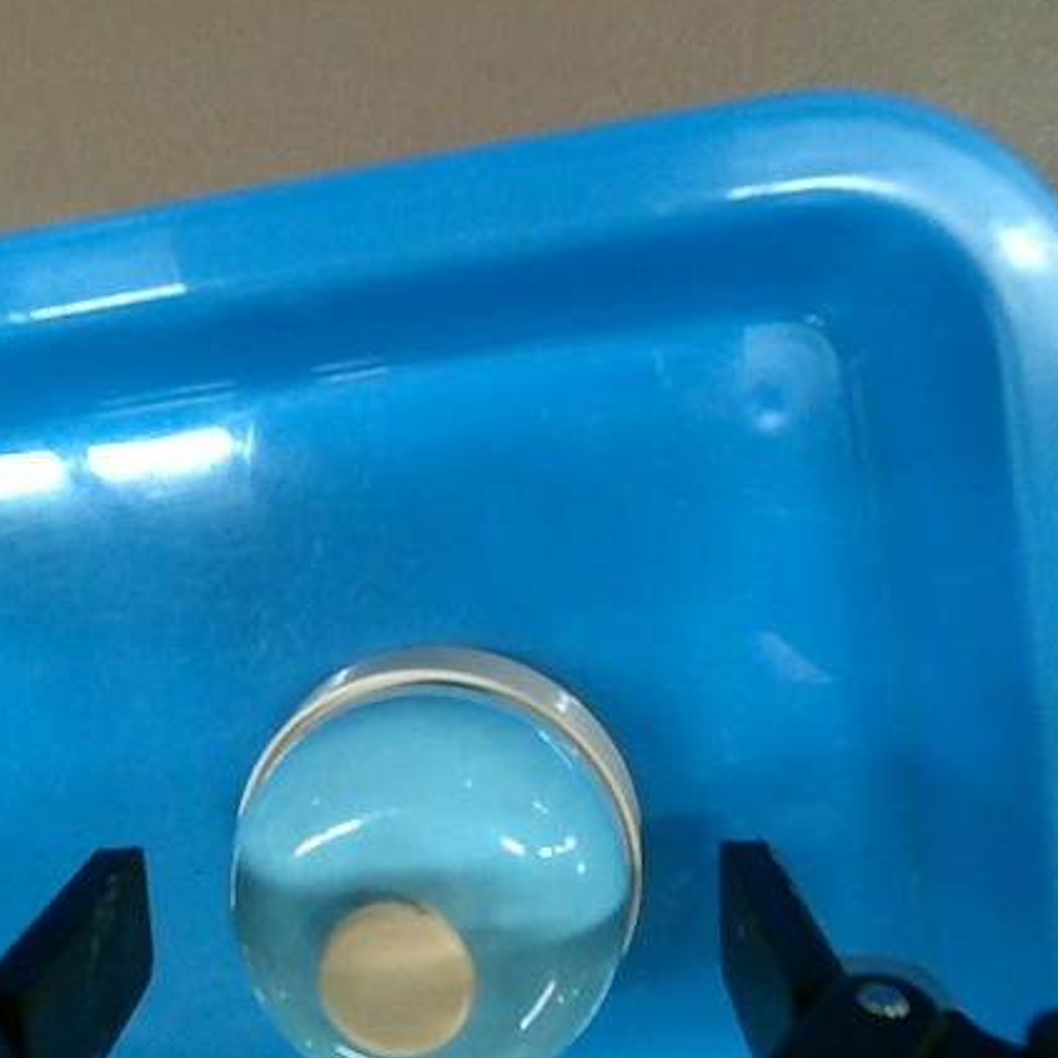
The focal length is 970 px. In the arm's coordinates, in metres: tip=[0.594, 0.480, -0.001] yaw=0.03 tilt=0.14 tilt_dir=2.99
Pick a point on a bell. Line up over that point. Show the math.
Bell: at (437, 876)
Spot straight below the gripper: (433, 860)
Error right in the image ≈ 0.007 m
Error up in the image ≈ 0.016 m
Image right, in the arm's axes = (cos(yaw), sin(yaw)) = (cos(0.03), sin(0.03)) = (1.000, 0.030)
Image up, in the arm's axes = (-sin(yaw), cos(yaw)) = (-0.030, 1.000)
Move = error right × image right + error up × image up = 0.007 × (1.000, 0.030) + 0.016 × (-0.030, 1.000) = (0.007, 0.016) m
Goal = tip + move = (0.594, 0.480) + (0.007, 0.016) = (0.601, 0.496) m
Distance to move = √(0.007² + 0.016²) = 0.017 m
Lined up to begin with (within 0.02 m)? 0.017 < 0.02, so yes
